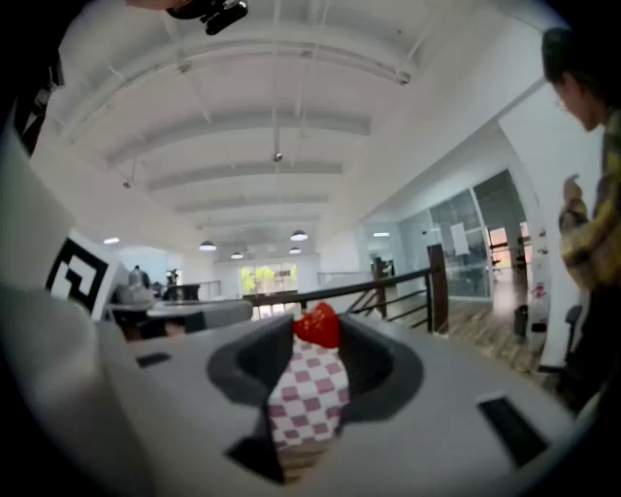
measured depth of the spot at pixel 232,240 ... 585cm
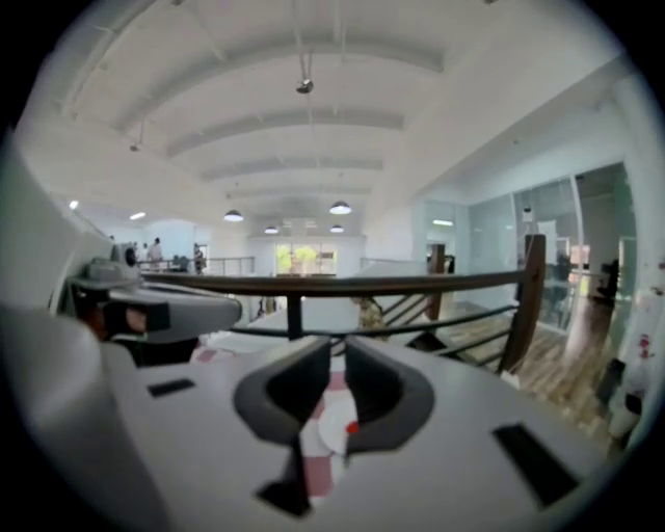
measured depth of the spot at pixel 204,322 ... 9cm
